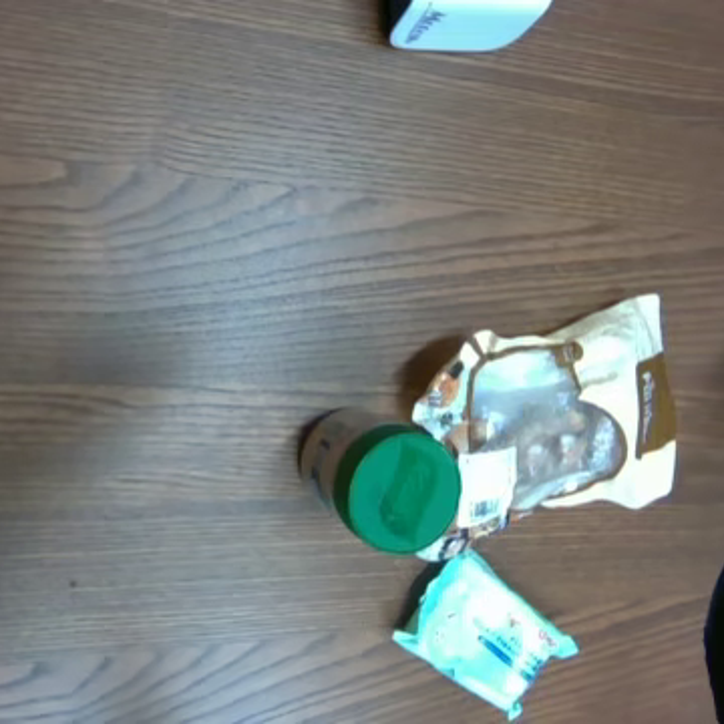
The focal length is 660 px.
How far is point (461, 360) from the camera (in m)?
0.410
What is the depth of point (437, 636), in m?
0.427
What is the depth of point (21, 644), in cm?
37.0
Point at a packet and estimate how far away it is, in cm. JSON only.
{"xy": [479, 634], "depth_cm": 43.5}
